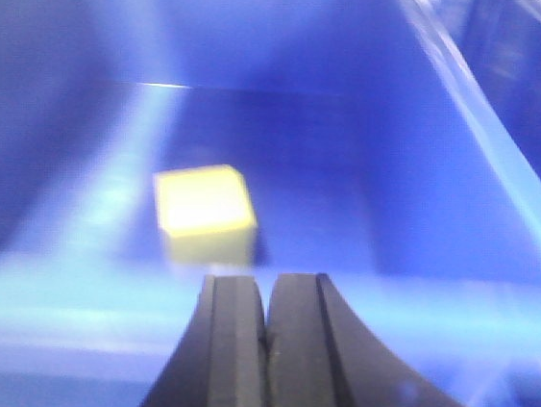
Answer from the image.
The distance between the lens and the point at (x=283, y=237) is 0.405 m.
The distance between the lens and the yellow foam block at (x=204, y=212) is 0.330 m.
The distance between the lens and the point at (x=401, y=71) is 0.388 m.
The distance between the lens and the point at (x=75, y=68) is 0.491 m.
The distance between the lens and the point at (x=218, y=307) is 0.099 m.
